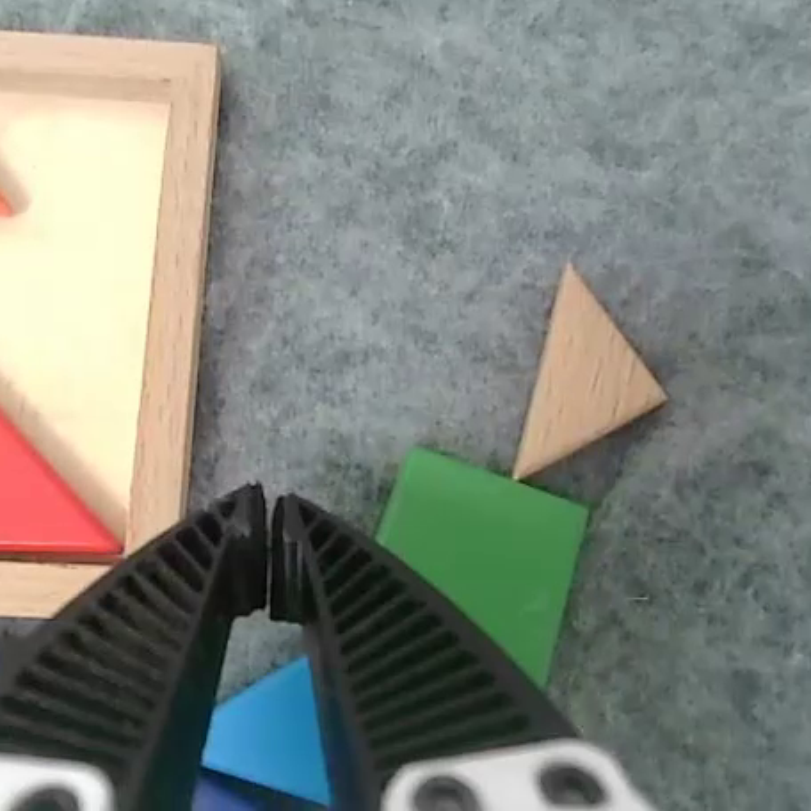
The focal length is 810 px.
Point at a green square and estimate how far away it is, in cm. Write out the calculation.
Pixel: (493, 539)
Edges: (379, 530), (566, 596)
Size in the image = sqrt((566 - 379)^2 + (596 - 530)^2) = 198 px
True size: about 3.5 cm
Distance from the camera = focal length * true size / size in the image = 810 * 3.5 / 198 = 14.3 cm
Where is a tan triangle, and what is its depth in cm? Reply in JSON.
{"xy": [594, 385], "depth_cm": 15.9}
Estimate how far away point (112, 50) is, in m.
0.177
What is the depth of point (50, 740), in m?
0.081
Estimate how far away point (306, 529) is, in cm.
11.8
